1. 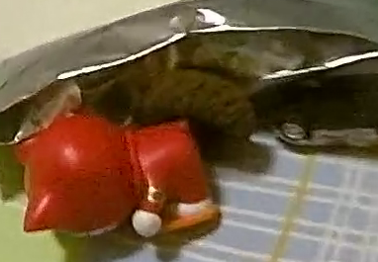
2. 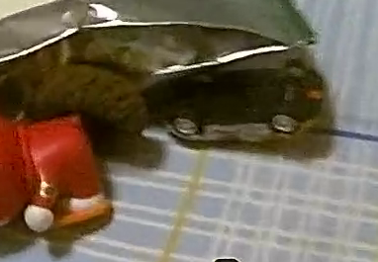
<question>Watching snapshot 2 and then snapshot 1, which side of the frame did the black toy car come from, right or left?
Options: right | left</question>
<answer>left</answer>
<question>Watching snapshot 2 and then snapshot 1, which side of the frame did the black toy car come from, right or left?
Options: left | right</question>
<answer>left</answer>
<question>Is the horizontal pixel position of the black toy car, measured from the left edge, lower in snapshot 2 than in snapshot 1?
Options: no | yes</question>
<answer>yes</answer>
